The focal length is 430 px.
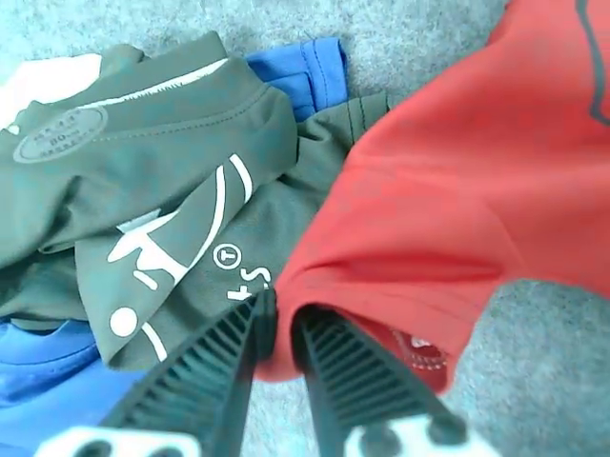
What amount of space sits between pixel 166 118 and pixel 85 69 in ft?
0.324

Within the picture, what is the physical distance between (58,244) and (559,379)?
24.7 cm

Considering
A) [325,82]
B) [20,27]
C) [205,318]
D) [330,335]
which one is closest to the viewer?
[330,335]

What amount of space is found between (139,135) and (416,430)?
141mm

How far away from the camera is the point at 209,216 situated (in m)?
0.162

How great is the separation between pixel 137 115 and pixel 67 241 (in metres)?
0.057

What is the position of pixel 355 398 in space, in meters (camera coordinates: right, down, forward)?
(0.010, 0.034, 0.087)

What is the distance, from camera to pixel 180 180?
167mm

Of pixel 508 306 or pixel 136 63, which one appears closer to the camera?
pixel 136 63

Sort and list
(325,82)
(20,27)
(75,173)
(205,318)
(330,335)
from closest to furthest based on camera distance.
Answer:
(330,335) < (75,173) < (205,318) < (325,82) < (20,27)

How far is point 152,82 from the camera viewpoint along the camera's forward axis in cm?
18.5

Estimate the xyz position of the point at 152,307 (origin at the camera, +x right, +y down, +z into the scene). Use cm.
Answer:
(-5.7, 3.0, 16.3)

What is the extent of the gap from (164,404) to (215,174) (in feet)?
0.326

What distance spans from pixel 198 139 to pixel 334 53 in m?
0.086

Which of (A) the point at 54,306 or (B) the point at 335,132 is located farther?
(B) the point at 335,132

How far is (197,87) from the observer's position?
0.186 meters

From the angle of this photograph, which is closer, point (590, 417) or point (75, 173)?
point (75, 173)

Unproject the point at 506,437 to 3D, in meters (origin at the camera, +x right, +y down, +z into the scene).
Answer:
(0.107, 0.110, 0.228)

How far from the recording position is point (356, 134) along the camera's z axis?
7.95 inches

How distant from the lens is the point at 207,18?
0.796ft

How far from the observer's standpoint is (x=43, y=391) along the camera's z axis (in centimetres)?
18.0

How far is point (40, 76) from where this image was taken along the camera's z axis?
9.41 inches

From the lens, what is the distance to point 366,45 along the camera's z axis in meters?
0.229
